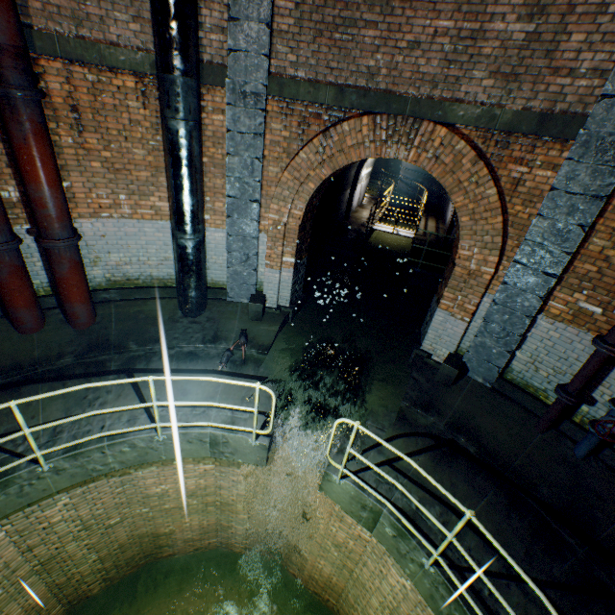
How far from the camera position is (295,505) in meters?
6.12

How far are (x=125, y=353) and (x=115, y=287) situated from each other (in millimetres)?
1627

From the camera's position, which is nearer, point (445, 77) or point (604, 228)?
point (604, 228)

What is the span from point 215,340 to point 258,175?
3.49 m

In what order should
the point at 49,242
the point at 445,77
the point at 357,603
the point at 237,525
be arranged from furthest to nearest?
1. the point at 237,525
2. the point at 357,603
3. the point at 49,242
4. the point at 445,77

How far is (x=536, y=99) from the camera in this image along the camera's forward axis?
14.5 ft

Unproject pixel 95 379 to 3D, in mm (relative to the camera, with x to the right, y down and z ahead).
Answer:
(-3752, 1268, 5445)

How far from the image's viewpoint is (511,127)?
460 centimetres

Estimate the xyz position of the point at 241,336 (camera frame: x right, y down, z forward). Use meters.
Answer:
(-1.39, 0.62, 6.48)

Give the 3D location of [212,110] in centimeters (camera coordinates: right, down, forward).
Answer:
(-170, -352, 552)

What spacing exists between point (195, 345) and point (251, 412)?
203cm

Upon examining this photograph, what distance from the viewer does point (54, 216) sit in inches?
199

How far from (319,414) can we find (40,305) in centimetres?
572

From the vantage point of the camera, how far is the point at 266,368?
630 centimetres

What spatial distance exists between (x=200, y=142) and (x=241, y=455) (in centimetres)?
544

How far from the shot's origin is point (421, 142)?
520 cm

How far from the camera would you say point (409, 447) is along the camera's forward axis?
515cm

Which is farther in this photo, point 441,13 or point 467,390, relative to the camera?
point 467,390

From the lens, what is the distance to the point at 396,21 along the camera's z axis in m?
4.71

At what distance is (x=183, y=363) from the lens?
605cm

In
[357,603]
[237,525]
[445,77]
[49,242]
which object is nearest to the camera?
[445,77]

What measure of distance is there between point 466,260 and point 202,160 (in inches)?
206

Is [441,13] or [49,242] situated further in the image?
[49,242]
